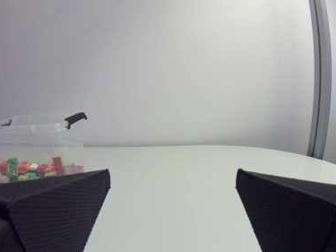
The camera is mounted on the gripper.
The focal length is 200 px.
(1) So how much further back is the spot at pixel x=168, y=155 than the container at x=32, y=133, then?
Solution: 0.338 m
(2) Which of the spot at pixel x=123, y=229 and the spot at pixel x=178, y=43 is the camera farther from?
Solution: The spot at pixel x=178, y=43
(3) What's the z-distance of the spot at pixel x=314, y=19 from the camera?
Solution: 0.500 m
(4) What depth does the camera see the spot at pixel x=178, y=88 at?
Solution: 0.780 m
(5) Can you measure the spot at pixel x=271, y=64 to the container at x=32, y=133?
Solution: 0.874 m
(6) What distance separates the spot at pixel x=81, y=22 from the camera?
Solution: 0.709 m
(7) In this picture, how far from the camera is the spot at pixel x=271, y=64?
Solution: 0.759 m
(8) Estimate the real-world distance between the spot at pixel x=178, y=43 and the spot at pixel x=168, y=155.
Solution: 0.424 m
